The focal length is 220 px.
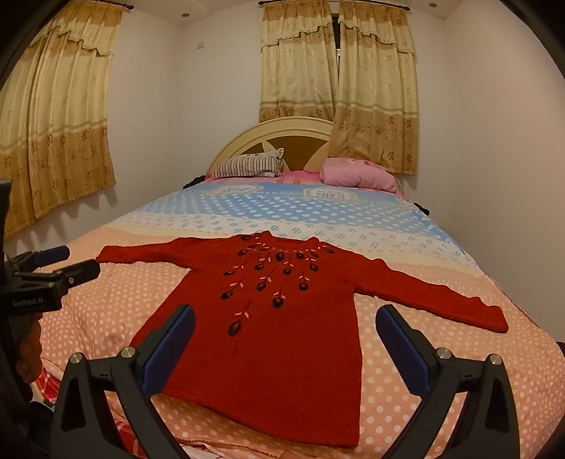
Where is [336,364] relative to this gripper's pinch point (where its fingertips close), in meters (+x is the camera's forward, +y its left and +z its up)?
(0.125, -0.068, -0.128)

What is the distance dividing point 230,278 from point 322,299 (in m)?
0.192

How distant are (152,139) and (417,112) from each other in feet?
8.788

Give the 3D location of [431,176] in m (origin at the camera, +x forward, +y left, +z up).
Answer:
(1.692, -1.423, 0.649)

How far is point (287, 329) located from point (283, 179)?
1399 millimetres

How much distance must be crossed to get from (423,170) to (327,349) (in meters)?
2.086

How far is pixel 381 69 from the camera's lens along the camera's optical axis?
1.348 metres

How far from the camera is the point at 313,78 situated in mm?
1577

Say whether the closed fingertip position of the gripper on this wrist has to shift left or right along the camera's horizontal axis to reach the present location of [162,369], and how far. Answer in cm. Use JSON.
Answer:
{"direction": "left", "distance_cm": 5.2}

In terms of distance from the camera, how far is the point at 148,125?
1696 millimetres

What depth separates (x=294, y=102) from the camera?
1.718 metres

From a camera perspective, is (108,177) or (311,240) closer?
(311,240)

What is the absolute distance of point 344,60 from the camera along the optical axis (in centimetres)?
139.1

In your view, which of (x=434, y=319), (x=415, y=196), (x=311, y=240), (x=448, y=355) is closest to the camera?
(x=448, y=355)

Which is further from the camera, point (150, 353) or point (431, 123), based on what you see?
point (431, 123)

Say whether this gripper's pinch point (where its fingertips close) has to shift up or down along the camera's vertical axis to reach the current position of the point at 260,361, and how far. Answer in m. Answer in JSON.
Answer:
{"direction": "down", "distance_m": 0.125}

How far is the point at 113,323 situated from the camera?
30.1 centimetres

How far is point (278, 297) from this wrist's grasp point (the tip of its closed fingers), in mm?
265

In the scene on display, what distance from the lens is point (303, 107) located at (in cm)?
173.5

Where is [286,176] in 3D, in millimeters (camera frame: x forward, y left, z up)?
(1704, -13, 534)

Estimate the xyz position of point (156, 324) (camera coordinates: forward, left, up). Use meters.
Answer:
(0.310, 0.225, -0.143)

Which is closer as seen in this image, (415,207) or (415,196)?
(415,207)

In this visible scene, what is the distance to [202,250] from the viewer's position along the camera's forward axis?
561mm

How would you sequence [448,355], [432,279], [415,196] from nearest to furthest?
[448,355]
[432,279]
[415,196]

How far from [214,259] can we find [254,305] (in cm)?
20.5

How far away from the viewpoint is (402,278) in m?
0.438

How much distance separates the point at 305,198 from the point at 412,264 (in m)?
0.695
